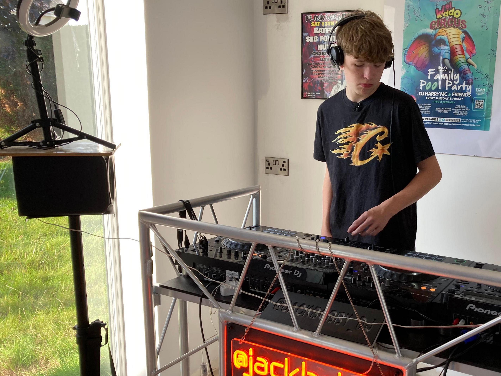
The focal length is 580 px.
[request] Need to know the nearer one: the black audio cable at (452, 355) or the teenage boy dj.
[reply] the black audio cable
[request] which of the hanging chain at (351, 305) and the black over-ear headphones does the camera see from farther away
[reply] the black over-ear headphones
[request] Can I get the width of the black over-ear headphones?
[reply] about 0.18 m
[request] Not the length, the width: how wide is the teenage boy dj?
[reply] about 0.39 m
